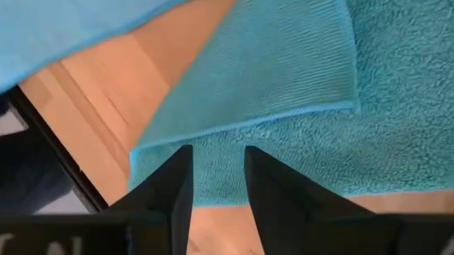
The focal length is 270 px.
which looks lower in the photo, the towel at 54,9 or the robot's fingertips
The robot's fingertips

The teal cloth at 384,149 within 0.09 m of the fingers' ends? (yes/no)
No

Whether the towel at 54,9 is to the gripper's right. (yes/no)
No

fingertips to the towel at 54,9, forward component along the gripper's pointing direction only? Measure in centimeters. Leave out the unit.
16.1

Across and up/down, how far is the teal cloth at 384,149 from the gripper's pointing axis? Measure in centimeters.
10.6 to the right / 2.4 down

